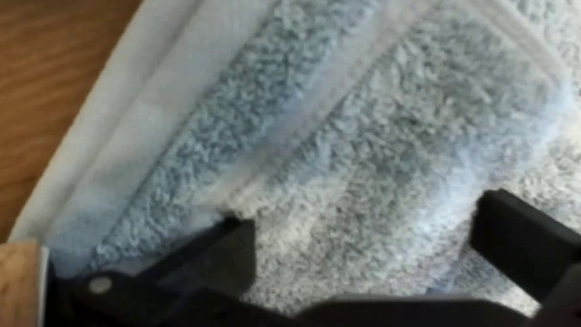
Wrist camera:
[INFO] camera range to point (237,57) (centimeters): 10.8
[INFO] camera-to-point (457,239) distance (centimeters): 14.7
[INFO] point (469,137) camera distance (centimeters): 12.9
